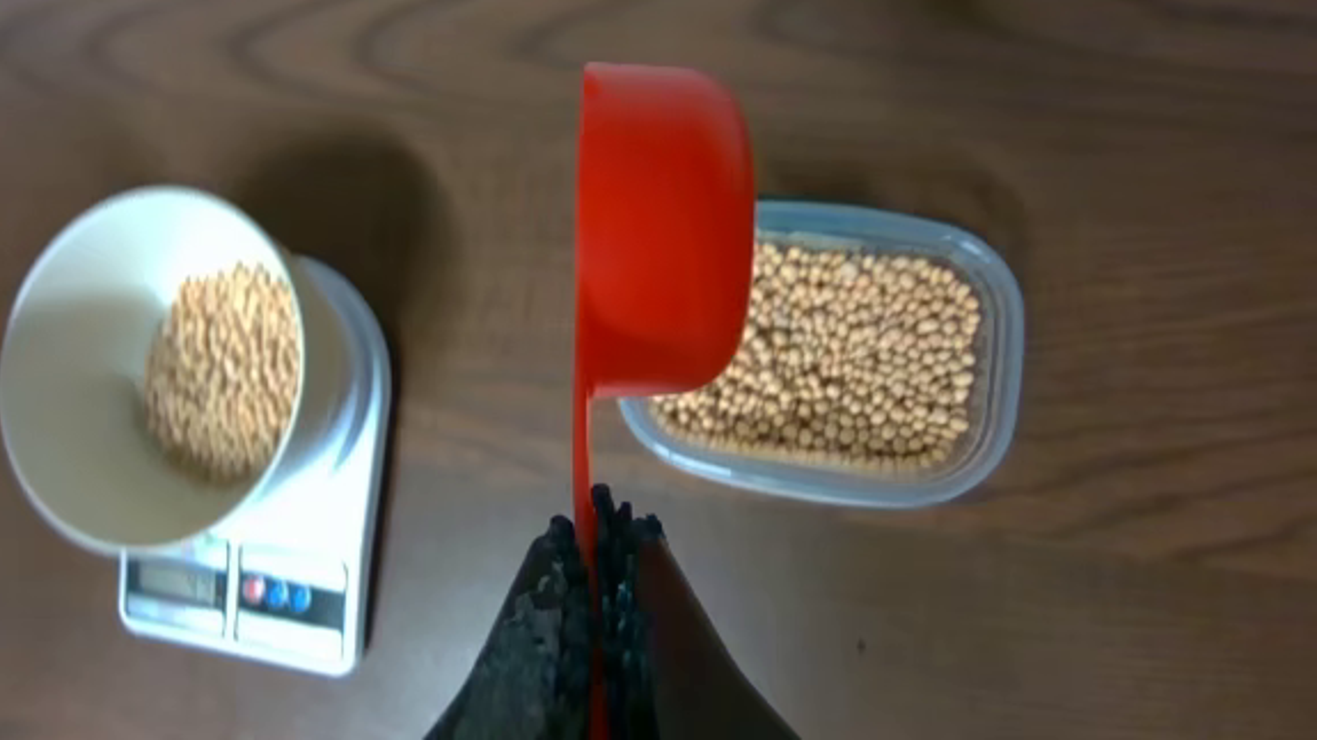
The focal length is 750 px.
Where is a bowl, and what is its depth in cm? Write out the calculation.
Location: (163, 234)
Endpoints: (55, 237), (253, 501)
Size in the image = sqrt((253 - 55)^2 + (501 - 237)^2) = 330 px
True size: about 16.1 cm
Distance from the camera = focal length * true size / size in the image = 750 * 16.1 / 330 = 36.6 cm
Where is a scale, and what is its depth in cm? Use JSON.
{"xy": [255, 592], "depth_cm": 40.7}
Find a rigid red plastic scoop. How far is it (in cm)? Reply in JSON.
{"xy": [663, 221], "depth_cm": 10.3}
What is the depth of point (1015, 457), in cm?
35.0
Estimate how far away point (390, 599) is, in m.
0.41
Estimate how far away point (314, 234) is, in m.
0.45
